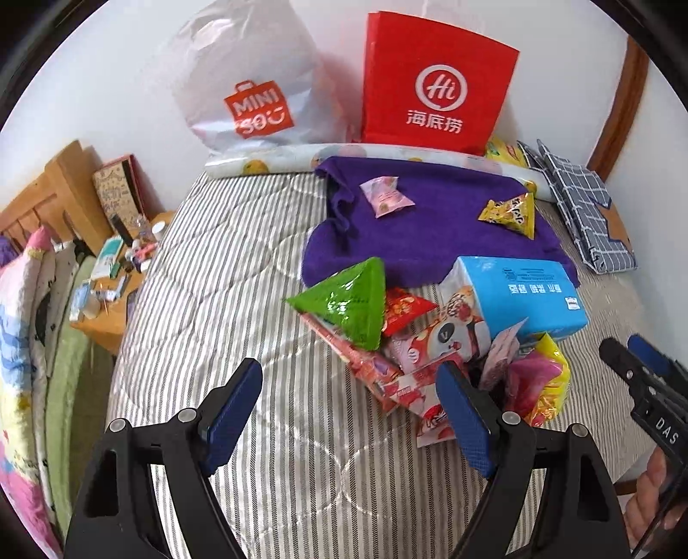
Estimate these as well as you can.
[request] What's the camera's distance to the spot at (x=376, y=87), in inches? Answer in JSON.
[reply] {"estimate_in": 12.5}
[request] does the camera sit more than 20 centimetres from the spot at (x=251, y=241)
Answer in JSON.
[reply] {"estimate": true}
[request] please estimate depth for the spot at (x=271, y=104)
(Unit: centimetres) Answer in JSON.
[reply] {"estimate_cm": 30.2}
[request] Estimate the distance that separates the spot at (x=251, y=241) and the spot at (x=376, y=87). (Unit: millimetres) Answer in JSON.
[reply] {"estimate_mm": 300}
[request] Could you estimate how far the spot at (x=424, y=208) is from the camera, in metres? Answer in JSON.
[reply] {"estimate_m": 0.348}
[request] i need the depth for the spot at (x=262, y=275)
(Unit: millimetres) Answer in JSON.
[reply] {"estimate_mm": 275}
